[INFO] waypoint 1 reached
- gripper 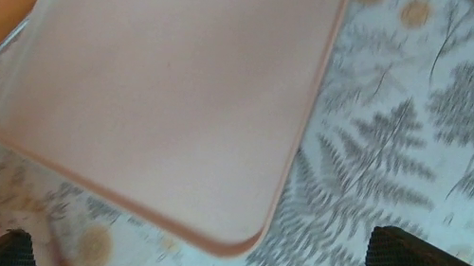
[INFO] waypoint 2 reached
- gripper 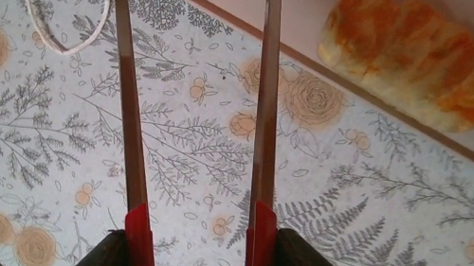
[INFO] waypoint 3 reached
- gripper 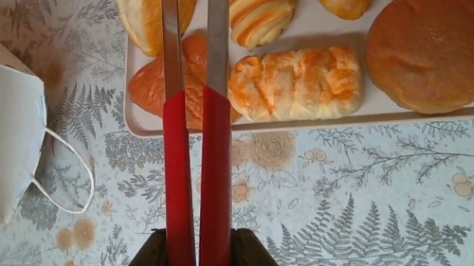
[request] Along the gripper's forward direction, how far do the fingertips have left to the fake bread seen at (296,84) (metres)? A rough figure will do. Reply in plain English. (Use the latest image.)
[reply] Along the gripper's pointing direction, the fake bread seen at (296,84) lies ahead of the fingertips by 0.21 metres.
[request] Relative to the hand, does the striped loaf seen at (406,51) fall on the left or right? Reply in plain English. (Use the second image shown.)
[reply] The striped loaf seen at (406,51) is positioned to the gripper's right.
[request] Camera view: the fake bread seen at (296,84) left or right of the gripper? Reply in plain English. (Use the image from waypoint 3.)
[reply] To reach the fake bread seen at (296,84), the hand has to go right.
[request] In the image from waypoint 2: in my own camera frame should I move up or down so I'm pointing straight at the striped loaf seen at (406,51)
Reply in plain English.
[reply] As shown by the wrist cam, the gripper reaches the striped loaf seen at (406,51) in aim by moving up.
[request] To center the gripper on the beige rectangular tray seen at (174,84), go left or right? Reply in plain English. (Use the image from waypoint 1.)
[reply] To line up with the beige rectangular tray seen at (174,84), the gripper must shift left.
